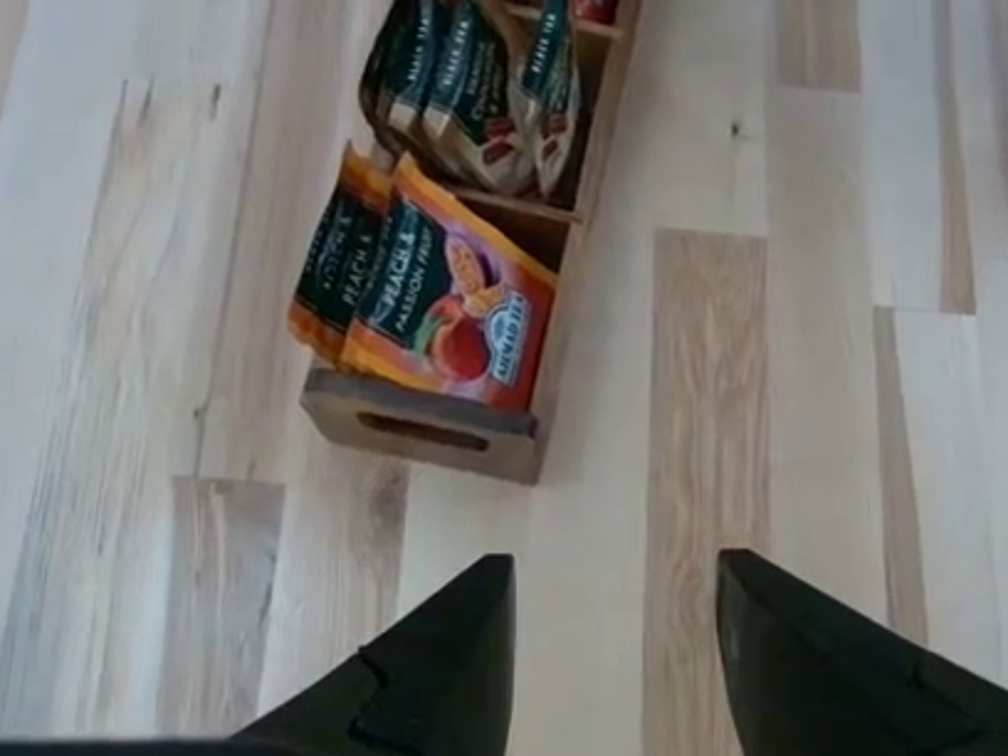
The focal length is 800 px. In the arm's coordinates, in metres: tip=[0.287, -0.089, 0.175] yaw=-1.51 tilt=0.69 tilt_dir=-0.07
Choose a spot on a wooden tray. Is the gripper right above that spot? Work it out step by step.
Wooden tray: pixel (552, 226)
Going straight down, the gripper lands at: (524, 674)
Gap right in the picture ≈ 0.003 m
Gap up in the picture ≈ 0.140 m
Picture right, in the arm's axes = (cos(yaw), sin(yaw)) = (cos(-1.51), sin(-1.51)) = (0.061, -0.998)
Picture up, in the arm's axes = (-sin(yaw), cos(yaw)) = (0.998, 0.061)
Move = gap right × picture right + gap up × picture up = 0.003 × (0.061, -0.998) + 0.140 × (0.998, 0.061) = (0.140, 0.006) m
Target = tip + move = (0.287, -0.089) + (0.140, 0.006) = (0.427, -0.083) m
Length of the move = √(0.140² + 0.006²) = 0.140 m
Lined up (within 0.02 m)? 0.140 ≥ 0.02, so no
